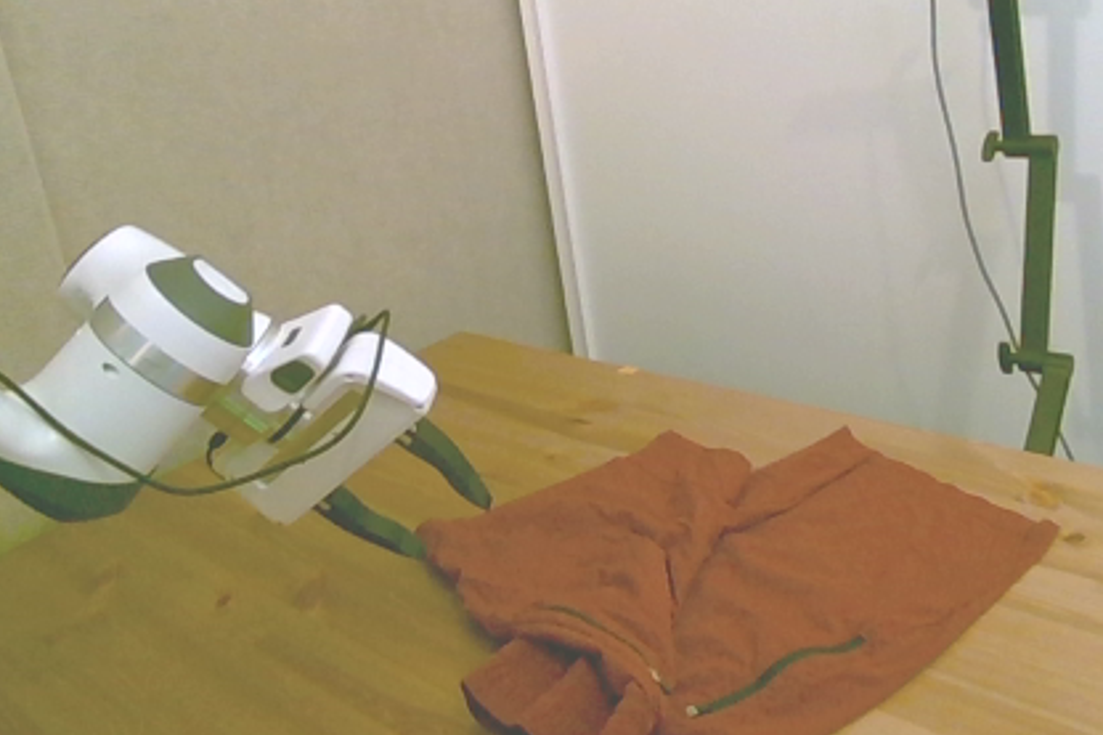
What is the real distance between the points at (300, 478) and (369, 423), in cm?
8.9
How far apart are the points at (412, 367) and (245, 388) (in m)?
0.119
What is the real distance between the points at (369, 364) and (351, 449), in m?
0.087
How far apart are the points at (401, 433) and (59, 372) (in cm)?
24.3
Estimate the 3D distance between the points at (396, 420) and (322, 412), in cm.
5.9
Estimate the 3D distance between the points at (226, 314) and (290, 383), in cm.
9.9
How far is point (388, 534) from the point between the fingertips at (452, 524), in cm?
5.3
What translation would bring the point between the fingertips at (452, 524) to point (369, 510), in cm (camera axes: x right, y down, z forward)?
-6.7, -1.1, 0.1
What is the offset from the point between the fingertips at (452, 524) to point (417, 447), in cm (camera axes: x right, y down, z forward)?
-1.8, -7.4, -5.3
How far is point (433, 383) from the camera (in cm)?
78.9
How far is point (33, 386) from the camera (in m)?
0.662
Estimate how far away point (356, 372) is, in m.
0.756
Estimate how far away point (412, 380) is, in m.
0.774
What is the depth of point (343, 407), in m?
0.786
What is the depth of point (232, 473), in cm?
83.0
